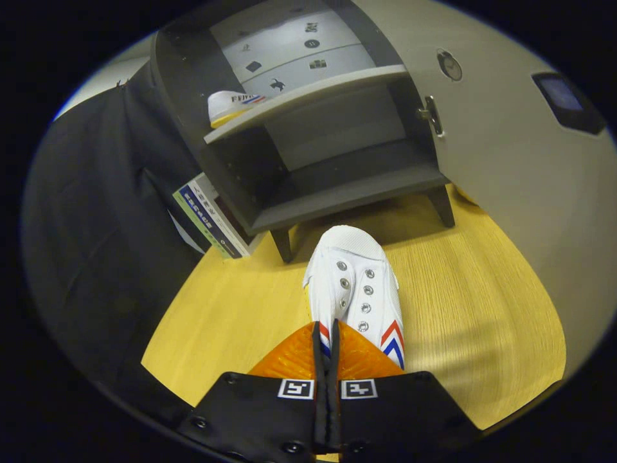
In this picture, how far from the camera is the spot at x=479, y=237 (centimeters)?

Close to 24.3 centimeters.

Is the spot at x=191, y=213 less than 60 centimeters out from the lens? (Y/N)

Y

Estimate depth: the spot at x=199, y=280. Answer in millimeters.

The spot at x=199, y=280 sits about 473 millimeters away.

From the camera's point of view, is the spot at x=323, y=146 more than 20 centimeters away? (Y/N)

Y

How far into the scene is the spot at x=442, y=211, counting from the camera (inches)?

It's 11.2 inches away.

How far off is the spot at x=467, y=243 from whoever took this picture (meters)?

Estimated at 0.247 meters.

